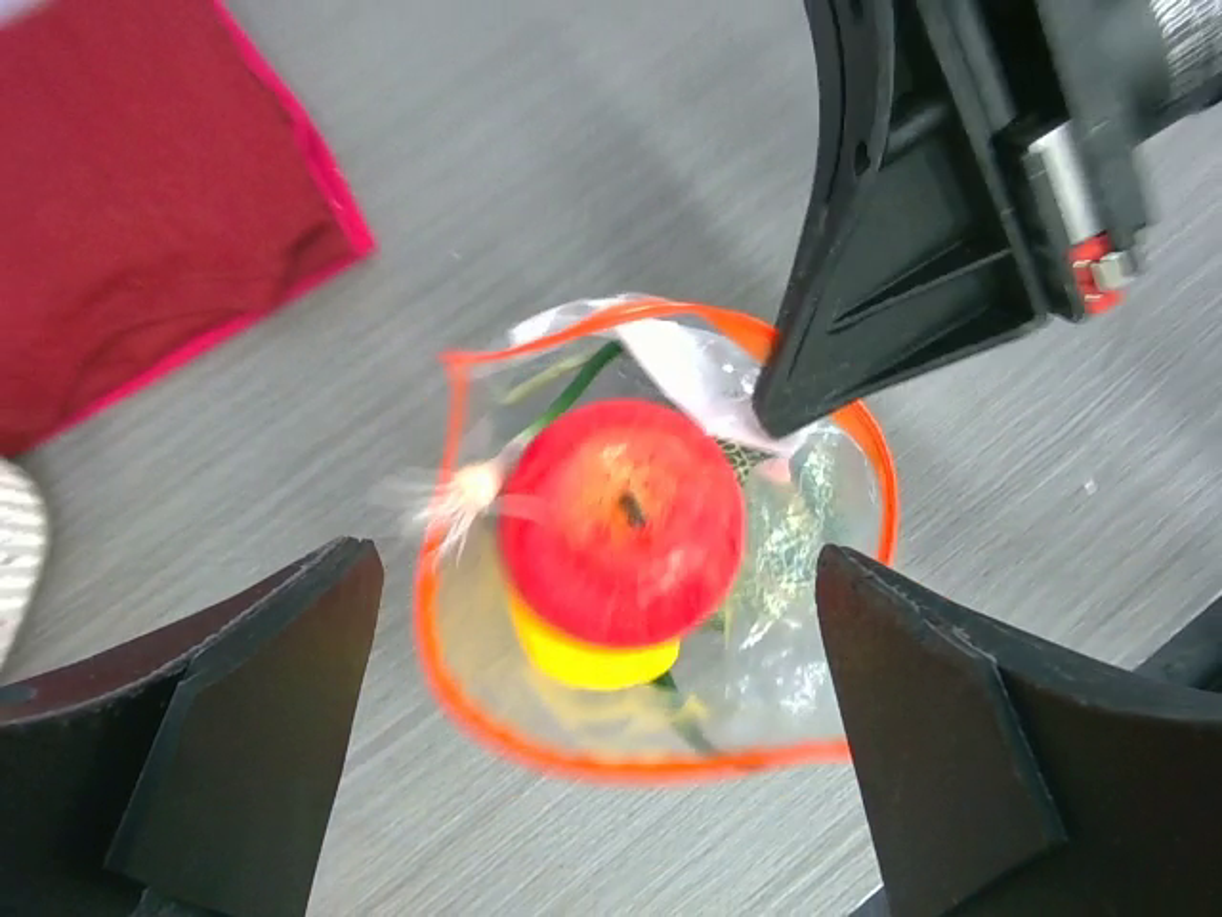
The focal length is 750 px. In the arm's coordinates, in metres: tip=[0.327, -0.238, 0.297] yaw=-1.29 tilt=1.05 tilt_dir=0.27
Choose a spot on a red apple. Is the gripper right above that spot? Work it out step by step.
Red apple: pixel (621, 522)
Spot straight below the gripper: (593, 568)
Error right in the image ≈ 0.008 m
Error up in the image ≈ 0.013 m
Image right, in the arm's axes = (cos(yaw), sin(yaw)) = (cos(-1.29), sin(-1.29)) = (0.277, -0.961)
Image up, in the arm's axes = (-sin(yaw), cos(yaw)) = (0.961, 0.277)
Move = error right * image right + error up * image up = 0.008 * (0.277, -0.961) + 0.013 * (0.961, 0.277) = (0.015, -0.004) m
New position = tip + move = (0.327, -0.238) + (0.015, -0.004) = (0.342, -0.242) m
Distance to move = sqrt(0.015^2 + (-0.004)^2) = 0.016 m
Lined up (within 0.02 m)? 0.016 < 0.02, so yes
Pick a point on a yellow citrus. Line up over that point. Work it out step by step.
Yellow citrus: pixel (594, 661)
Spot straight below the gripper: (593, 568)
Error right in the image ≈ 0.001 m
Error up in the image ≈ -0.029 m
Image right, in the arm's axes = (cos(yaw), sin(yaw)) = (cos(-1.29), sin(-1.29)) = (0.277, -0.961)
Image up, in the arm's axes = (-sin(yaw), cos(yaw)) = (0.961, 0.277)
Move = error right * image right + error up * image up = 0.001 * (0.277, -0.961) + (-0.029) * (0.961, 0.277) = (-0.028, -0.009) m
New position = tip + move = (0.327, -0.238) + (-0.028, -0.009) = (0.299, -0.247) m
Distance to move = sqrt((-0.028)^2 + (-0.009)^2) = 0.029 m
Lined up already (within 0.02 m)? 0.029 >= 0.02, so no
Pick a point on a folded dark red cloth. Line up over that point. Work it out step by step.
Folded dark red cloth: pixel (155, 213)
Spot straight below the gripper: (593, 568)
Error right in the image ≈ -0.245 m
Error up in the image ≈ 0.203 m
Image right, in the arm's axes = (cos(yaw), sin(yaw)) = (cos(-1.29), sin(-1.29)) = (0.277, -0.961)
Image up, in the arm's axes = (-sin(yaw), cos(yaw)) = (0.961, 0.277)
Move = error right * image right + error up * image up = -0.245 * (0.277, -0.961) + 0.203 * (0.961, 0.277) = (0.127, 0.292) m
New position = tip + move = (0.327, -0.238) + (0.127, 0.292) = (0.454, 0.054) m
Distance to move = sqrt(0.127^2 + 0.292^2) = 0.318 m
Lined up already (within 0.02 m)? 0.318 >= 0.02, so no
